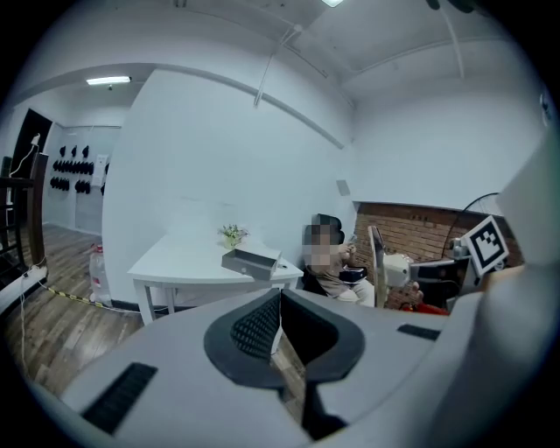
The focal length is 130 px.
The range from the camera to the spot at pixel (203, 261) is 59.4 cm.
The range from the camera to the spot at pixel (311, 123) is 129.9 cm.
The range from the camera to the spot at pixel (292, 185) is 131.8 cm.
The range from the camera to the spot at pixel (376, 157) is 137.8 cm.
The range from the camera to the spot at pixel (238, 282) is 53.8 cm.
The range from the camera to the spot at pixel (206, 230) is 97.5 cm.
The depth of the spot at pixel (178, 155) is 77.4 cm.
